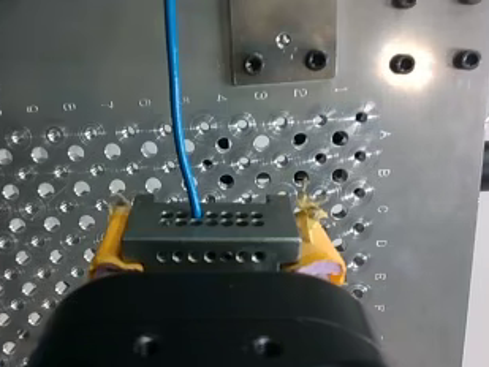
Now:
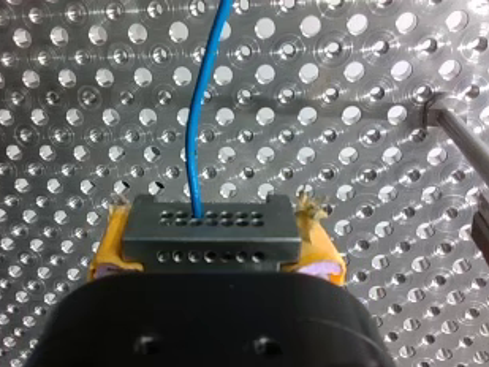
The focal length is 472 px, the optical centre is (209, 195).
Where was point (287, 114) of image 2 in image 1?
hidden
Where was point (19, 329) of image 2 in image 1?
out of view
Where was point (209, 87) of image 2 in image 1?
hidden
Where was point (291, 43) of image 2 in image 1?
hidden
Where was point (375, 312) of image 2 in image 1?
out of view
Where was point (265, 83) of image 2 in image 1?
hidden
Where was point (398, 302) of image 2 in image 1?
out of view
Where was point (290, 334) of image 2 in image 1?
on the gripper
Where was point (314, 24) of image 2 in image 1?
hidden
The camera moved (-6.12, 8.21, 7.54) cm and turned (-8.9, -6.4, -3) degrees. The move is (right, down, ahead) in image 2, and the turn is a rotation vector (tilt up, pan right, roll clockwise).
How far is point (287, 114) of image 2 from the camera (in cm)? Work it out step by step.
In image 1: hidden, so can't triangulate
Depth ≈ 23.0 cm
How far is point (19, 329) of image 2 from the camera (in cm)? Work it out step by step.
In image 1: out of view, so can't triangulate
Depth ≈ 32.9 cm
